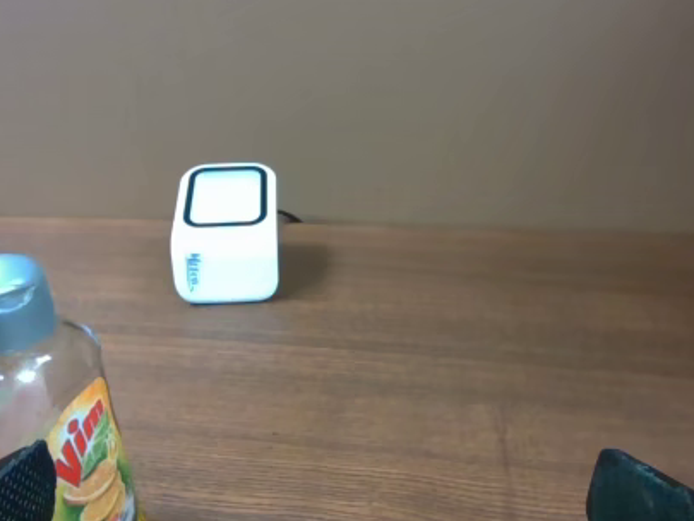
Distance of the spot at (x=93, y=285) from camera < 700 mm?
Yep
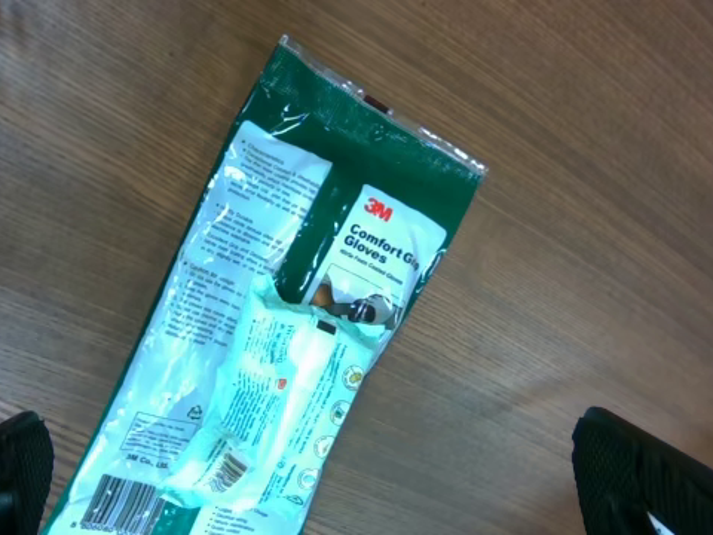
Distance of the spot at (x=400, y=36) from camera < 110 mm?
Nope
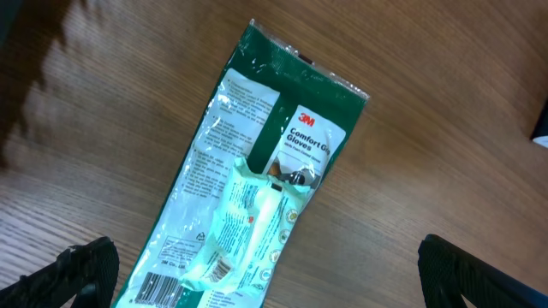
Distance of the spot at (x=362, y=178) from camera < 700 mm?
Yep
